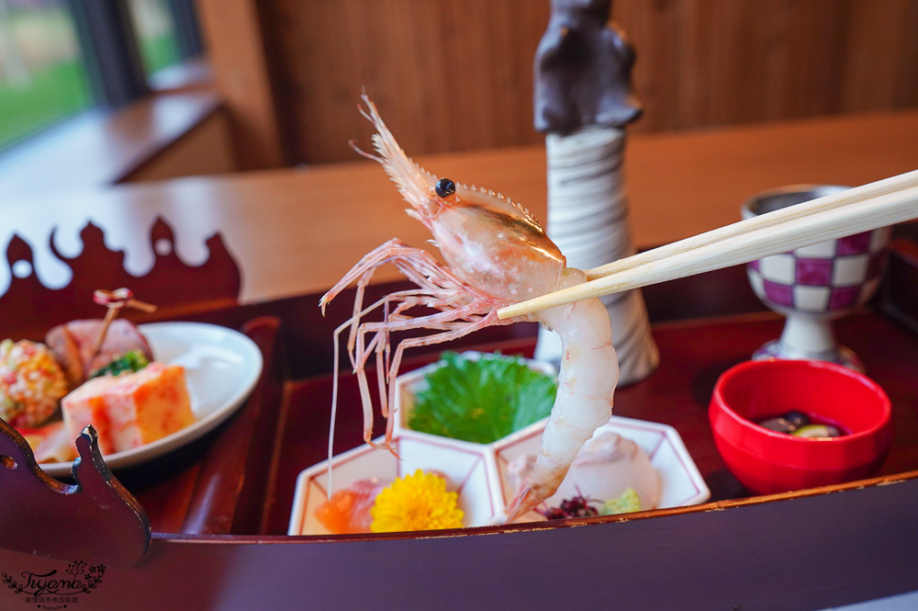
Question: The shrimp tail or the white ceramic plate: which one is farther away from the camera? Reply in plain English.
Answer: The white ceramic plate, it's more distant.

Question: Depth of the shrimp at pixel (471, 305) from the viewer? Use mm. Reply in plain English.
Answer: 304 mm or so.

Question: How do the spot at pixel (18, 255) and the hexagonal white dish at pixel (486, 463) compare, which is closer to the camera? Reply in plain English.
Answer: the hexagonal white dish at pixel (486, 463)

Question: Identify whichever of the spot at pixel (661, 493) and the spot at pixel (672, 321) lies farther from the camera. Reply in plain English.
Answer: The spot at pixel (672, 321) is the farther one.

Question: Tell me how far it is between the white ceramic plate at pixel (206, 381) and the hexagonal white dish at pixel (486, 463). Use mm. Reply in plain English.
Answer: That's roughly 136 mm.

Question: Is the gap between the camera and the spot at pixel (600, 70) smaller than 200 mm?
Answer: No

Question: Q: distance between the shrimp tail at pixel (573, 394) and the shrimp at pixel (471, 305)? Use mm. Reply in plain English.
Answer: Somewhere around 42 mm.

